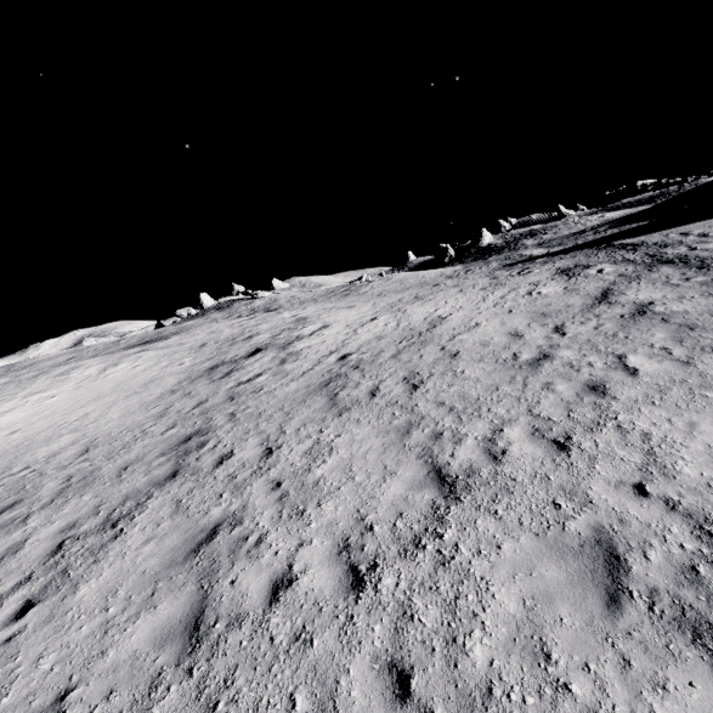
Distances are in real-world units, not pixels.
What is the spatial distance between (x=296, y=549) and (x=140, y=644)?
2.22 m

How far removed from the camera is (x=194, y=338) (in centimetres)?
2214

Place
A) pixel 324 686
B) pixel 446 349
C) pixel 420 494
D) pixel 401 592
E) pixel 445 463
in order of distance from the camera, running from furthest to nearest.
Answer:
pixel 446 349 > pixel 445 463 > pixel 420 494 > pixel 401 592 > pixel 324 686

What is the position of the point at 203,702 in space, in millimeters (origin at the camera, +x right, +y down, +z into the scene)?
(-1629, 3678, 4077)

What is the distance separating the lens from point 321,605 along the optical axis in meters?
4.86

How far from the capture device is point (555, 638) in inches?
157

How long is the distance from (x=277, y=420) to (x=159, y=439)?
11.0 feet

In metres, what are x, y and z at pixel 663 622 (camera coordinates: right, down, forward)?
(3.05, 2.65, 3.94)

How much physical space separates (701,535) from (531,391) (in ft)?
13.9

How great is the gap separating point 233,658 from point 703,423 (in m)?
7.83

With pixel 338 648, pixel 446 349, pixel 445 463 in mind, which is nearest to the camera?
pixel 338 648

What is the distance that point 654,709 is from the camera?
333cm

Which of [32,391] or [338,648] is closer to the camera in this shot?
[338,648]

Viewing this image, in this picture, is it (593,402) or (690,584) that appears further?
(593,402)

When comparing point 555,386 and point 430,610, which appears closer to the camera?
point 430,610

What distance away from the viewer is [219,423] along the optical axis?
10.7 m

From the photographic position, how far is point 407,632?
434cm

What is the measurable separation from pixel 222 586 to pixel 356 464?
3045 millimetres

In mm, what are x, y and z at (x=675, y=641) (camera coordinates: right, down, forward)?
(3030, 2716, 3762)

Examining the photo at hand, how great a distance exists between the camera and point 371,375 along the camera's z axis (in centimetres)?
1173

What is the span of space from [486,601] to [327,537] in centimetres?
240

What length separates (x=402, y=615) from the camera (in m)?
4.53

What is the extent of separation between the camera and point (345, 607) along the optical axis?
4763 millimetres
